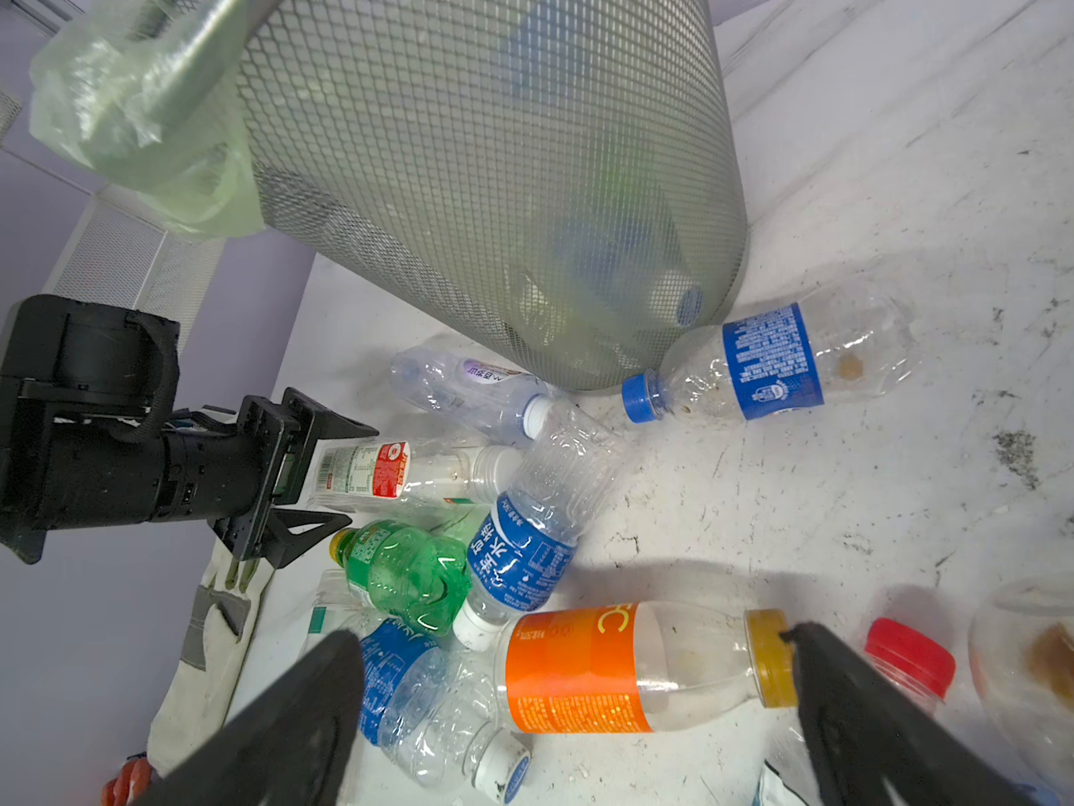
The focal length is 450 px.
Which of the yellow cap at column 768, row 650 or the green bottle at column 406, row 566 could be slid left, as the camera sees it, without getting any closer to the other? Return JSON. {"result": "the green bottle"}
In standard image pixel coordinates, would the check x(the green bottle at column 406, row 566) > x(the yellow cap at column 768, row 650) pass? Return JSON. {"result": "no"}
